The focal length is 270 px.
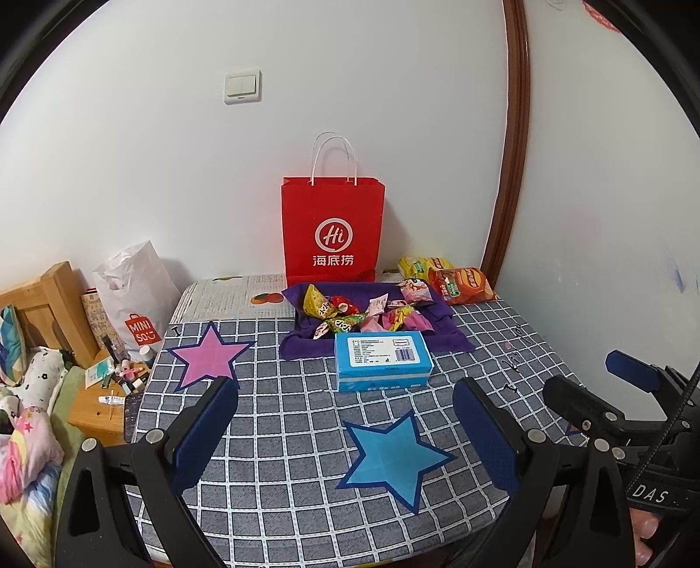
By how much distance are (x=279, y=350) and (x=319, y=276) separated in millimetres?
236

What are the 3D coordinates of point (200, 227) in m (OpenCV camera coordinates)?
(-0.382, -0.201, 0.617)

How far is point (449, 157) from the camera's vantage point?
650 millimetres

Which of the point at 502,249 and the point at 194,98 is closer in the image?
the point at 194,98

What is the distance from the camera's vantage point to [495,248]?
2.688 feet

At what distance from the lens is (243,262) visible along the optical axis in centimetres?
70.4

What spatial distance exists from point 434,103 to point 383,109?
0.153m

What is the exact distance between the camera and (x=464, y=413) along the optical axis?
99 mm

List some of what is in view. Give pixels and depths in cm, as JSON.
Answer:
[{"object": "blue box", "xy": [382, 358], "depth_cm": 41.8}, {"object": "red paper bag", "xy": [332, 230], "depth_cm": 58.0}, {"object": "purple cloth", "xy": [450, 338], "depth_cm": 50.4}, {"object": "white MINISO bag", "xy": [135, 297], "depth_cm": 51.2}, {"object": "blue star", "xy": [393, 457], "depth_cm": 32.7}, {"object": "pink star", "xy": [208, 356], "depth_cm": 46.3}]

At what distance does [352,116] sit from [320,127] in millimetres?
85

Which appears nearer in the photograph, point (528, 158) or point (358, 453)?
point (358, 453)

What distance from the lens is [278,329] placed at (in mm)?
542

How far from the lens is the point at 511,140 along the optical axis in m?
0.607

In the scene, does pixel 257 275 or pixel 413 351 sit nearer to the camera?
pixel 413 351

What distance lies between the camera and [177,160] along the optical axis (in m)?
0.502

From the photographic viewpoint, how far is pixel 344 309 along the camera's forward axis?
0.572m

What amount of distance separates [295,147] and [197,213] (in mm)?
301

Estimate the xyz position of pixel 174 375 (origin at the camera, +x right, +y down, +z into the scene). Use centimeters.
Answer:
(-31.5, 13.4, 41.3)
